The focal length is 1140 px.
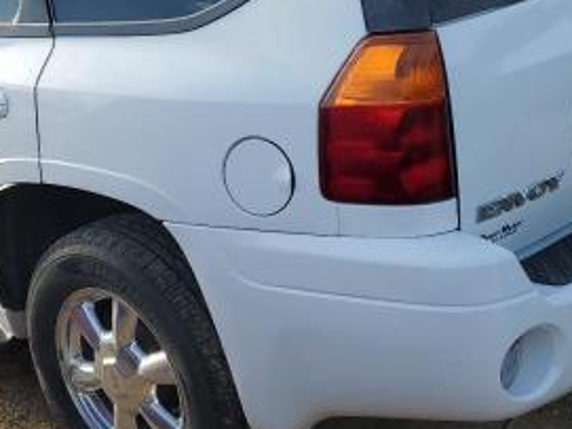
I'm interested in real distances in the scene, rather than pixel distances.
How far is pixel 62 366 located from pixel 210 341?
62 cm

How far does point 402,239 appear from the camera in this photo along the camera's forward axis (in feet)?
7.65

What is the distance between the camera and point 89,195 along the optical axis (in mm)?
2896

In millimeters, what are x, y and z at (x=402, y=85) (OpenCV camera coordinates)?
(230, -257, 2281)

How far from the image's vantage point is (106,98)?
2.63 meters

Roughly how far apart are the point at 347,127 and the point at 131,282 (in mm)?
698

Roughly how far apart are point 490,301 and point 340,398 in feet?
1.39

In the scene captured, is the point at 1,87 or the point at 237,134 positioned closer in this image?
the point at 237,134

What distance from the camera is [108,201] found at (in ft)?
9.30

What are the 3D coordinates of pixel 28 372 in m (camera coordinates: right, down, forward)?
(-0.88, 0.54, 3.84)

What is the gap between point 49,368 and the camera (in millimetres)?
3079

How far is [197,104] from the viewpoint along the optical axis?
2.46 meters

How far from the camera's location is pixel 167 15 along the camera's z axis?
8.52ft

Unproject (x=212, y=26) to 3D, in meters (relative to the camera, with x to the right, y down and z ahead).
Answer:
(-0.16, -0.42, 2.49)

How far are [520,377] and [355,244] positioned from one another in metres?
0.45

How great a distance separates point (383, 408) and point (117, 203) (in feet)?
2.72

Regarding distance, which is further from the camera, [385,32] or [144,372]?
[144,372]

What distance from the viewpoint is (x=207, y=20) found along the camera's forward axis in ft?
8.22

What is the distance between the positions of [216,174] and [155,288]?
1.16 feet

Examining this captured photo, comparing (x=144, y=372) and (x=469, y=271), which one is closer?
(x=469, y=271)

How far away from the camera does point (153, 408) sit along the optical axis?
9.59 ft
